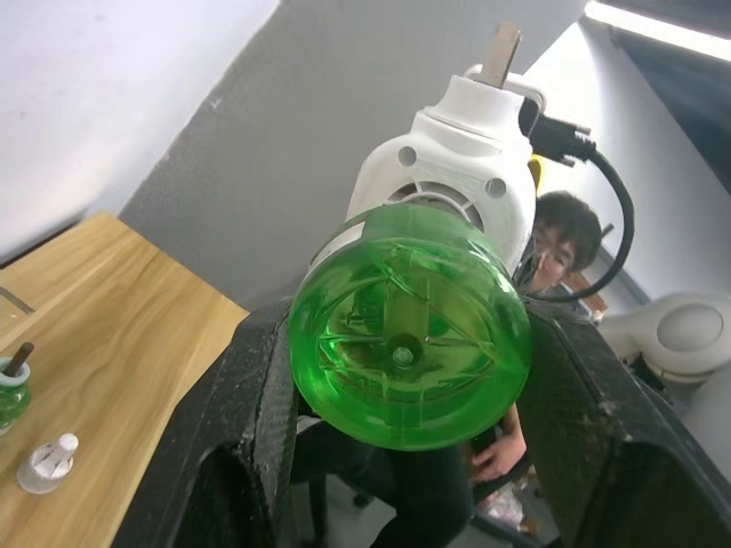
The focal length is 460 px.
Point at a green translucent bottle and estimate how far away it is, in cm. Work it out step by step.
Position in the image: (409, 330)
Edge pixels: (290, 327), (528, 327)
Size in pixels = 528 - 290 = 238 px
Real size: about 4.3 cm
Distance from the camera = focal length * real size / size in pixels = 460 * 4.3 / 238 = 8.3 cm
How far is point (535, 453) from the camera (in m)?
0.079
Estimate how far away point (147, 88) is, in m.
0.442
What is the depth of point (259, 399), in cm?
6.4
